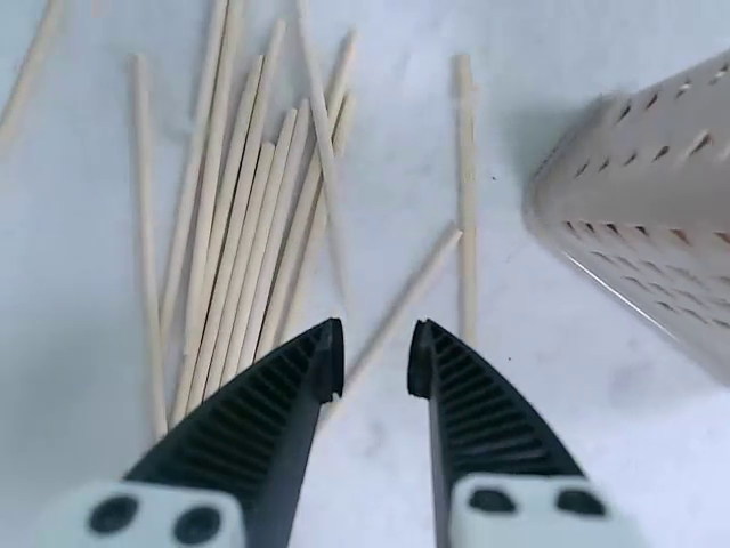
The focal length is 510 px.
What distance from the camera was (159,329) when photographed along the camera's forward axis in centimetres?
21.6

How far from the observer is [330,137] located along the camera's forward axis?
0.699ft

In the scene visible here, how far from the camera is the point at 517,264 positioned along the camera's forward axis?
0.736 feet

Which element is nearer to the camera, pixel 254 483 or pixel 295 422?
pixel 254 483

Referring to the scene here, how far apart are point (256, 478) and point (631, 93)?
0.725 ft

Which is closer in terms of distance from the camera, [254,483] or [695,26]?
[254,483]

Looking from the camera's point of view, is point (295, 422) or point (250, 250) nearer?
point (295, 422)

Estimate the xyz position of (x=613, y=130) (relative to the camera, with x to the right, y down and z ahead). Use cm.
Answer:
(8.6, -5.2, 18.7)

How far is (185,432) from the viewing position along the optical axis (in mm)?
93

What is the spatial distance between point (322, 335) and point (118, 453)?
0.142m

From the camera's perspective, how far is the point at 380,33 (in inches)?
8.45

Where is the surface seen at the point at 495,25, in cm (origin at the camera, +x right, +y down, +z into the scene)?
(5.1, -10.5, 21.8)

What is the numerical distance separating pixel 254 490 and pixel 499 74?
0.195 metres

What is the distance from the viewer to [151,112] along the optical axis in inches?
8.24

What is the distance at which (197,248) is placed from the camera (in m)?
0.213

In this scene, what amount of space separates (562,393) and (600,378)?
0.060 ft

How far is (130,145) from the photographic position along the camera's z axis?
20.9 cm

